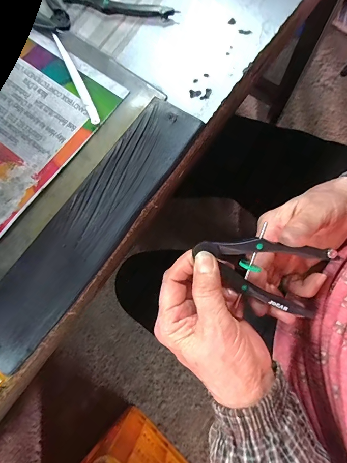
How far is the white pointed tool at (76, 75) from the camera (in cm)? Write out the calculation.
Edges: (55, 33), (96, 125)
Physical span across the view ≈ 8.8 cm
Apparent span = √((96 - 55)² + (125 - 33)²) = 101 px
Focal length ≈ 290 px
Depth = focal length · physical span / apparent span = 290 · 8.8 / 101 = 25.3 cm
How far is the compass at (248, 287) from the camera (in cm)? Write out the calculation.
Edges: (192, 249), (339, 258)
Physical span across the view ≈ 11.9 cm
Apparent span = √((339 - 192)² + (258 - 249)²) = 147 px
Depth = focal length · physical span / apparent span = 290 · 11.9 / 147 = 23.5 cm
